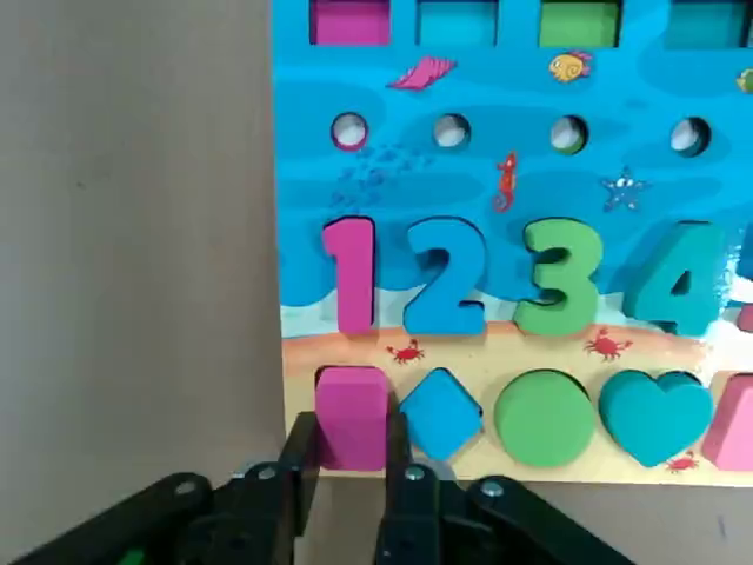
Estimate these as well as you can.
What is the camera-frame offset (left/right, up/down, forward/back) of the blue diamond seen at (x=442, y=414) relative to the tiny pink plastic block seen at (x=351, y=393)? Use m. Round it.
Right: 0.03 m, then down: 0.01 m, then forward: 0.01 m.
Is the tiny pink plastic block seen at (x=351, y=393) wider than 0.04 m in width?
No.
